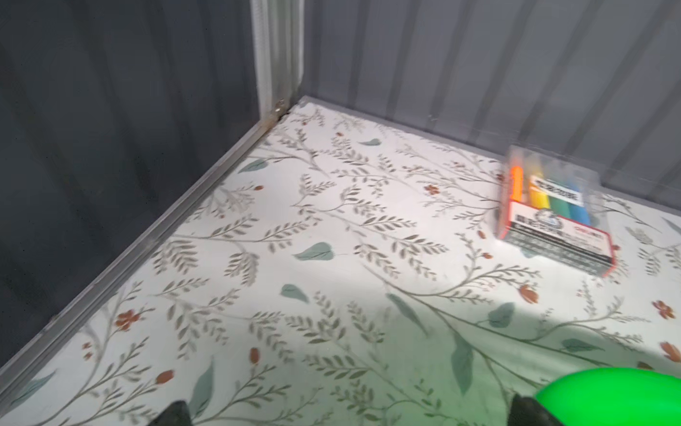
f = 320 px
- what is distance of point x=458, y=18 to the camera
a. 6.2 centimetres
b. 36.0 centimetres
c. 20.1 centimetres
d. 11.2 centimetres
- b
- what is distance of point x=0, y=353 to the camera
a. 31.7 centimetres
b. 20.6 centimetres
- b
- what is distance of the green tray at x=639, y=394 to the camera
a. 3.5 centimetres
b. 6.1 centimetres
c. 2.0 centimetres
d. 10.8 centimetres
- d
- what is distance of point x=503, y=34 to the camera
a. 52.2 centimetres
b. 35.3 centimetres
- b
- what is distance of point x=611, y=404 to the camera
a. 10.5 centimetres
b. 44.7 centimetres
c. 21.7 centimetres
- a
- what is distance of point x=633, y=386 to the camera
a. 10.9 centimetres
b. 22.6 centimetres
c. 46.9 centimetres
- a
